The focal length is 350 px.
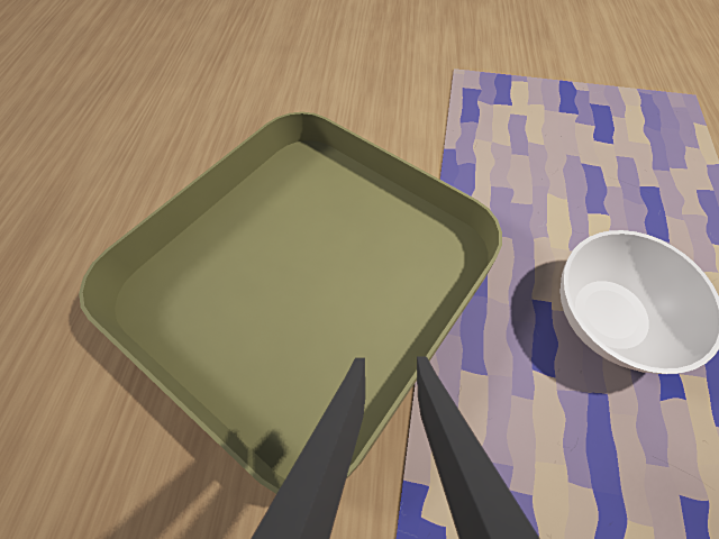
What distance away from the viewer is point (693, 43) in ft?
1.34

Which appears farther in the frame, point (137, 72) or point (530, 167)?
point (137, 72)

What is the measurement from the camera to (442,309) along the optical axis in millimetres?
272

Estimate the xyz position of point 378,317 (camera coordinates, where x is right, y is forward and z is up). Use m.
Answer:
(0.017, 0.274, -0.038)

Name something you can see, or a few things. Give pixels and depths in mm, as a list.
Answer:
- bowl [642, 303]: 259 mm
- tray [292, 286]: 292 mm

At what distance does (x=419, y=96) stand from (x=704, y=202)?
0.30 metres

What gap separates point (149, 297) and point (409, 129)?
286mm

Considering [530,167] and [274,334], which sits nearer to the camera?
[274,334]

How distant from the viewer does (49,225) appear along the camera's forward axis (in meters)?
0.34

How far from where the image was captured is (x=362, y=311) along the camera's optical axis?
27.7cm

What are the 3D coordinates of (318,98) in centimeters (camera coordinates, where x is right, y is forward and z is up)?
(-4.2, 40.2, 19.0)

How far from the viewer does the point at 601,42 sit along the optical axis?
421mm

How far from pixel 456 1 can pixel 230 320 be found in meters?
0.51

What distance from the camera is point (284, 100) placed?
40.4cm

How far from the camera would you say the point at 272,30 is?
46.6 cm

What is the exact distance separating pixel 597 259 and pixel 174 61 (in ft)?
1.66

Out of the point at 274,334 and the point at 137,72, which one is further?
the point at 137,72

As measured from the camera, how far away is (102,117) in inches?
16.05
